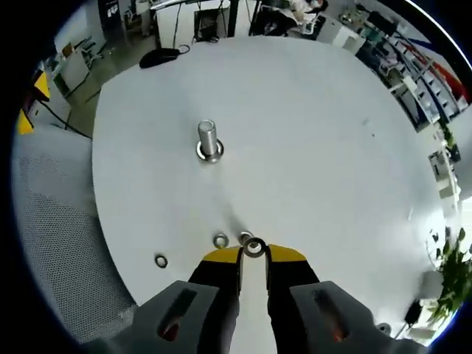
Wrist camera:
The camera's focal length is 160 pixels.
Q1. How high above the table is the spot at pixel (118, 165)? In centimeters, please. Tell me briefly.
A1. It's 0.0 cm up.

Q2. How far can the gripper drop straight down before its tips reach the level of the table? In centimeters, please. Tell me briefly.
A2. The tips are 5.8 cm up.

